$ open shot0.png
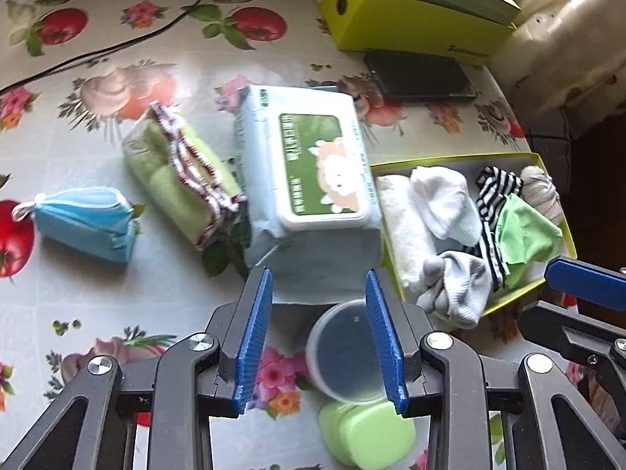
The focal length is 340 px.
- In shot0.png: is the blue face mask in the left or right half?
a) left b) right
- a) left
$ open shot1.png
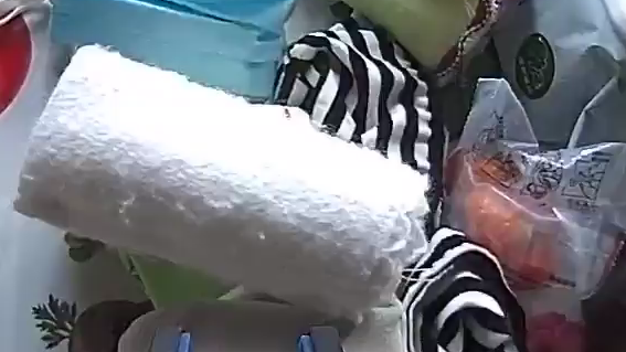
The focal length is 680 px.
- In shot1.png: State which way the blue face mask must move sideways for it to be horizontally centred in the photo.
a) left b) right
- b) right
